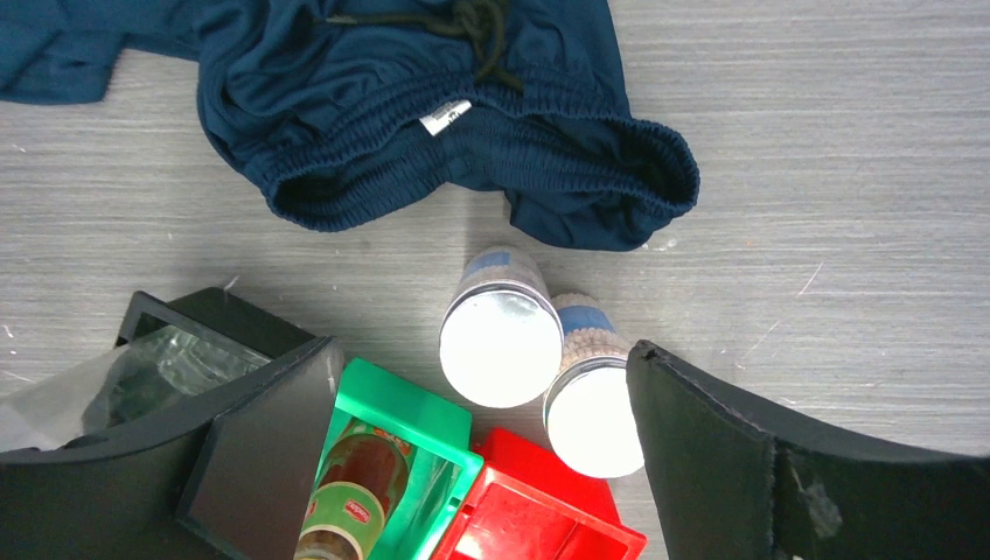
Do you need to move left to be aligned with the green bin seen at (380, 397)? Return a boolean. True
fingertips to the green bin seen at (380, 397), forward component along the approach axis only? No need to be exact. Approximately 0.08 m.
